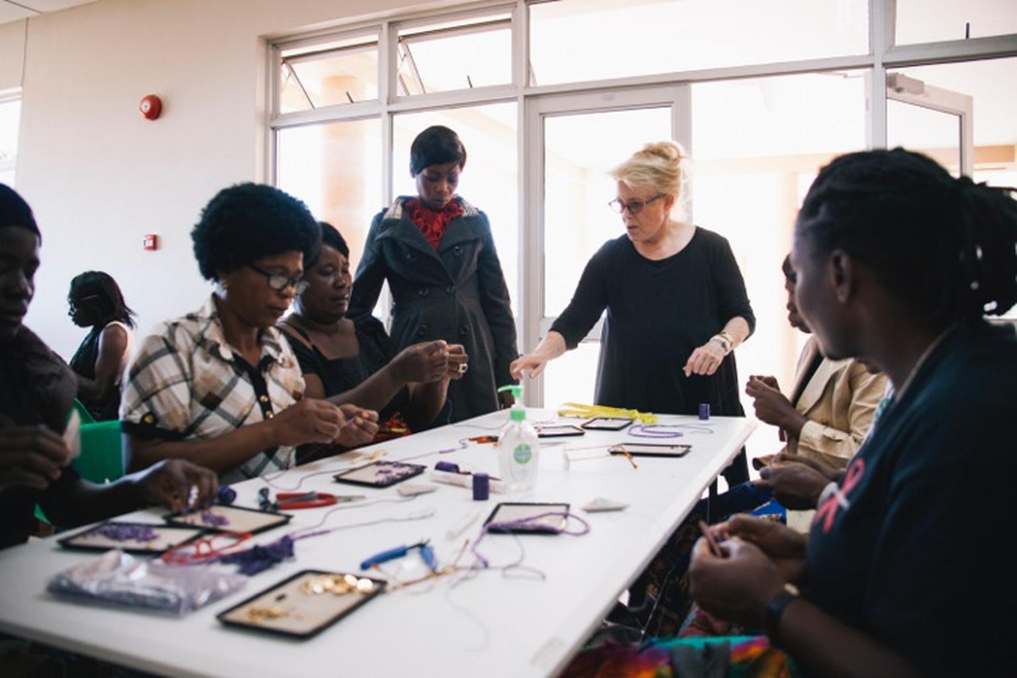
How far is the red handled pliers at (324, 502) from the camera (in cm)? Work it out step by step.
Edges: (274, 502), (364, 497)
Physical size across the view: about 16.9 cm
Size in the image = sqrt((364 - 274)^2 + (502 - 497)^2) = 90 px
Focal length: about 740 px
Depth = focal length * physical size / size in the image = 740 * 16.9 / 90 = 139.0 cm
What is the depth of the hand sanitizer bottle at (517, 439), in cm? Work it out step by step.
Edges: (517, 386), (517, 492)
Physical size across the view: about 21.3 cm
Size in the image = 492 - 386 = 106 px
Depth = focal length * physical size / size in the image = 740 * 21.3 / 106 = 148.7 cm
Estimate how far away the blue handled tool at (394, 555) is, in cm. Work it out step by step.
Edges: (360, 563), (437, 564)
Physical size across the view: about 11.3 cm
Size in the image = sqrt((437 - 360)^2 + (564 - 563)^2) = 77 px
Depth = focal length * physical size / size in the image = 740 * 11.3 / 77 = 108.6 cm
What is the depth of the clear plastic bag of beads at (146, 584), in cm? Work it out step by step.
Edges: (60, 571), (230, 595)
Physical size across the view: about 21.5 cm
Size in the image = sqrt((230 - 60)^2 + (595 - 571)^2) = 172 px
Depth = focal length * physical size / size in the image = 740 * 21.5 / 172 = 92.5 cm
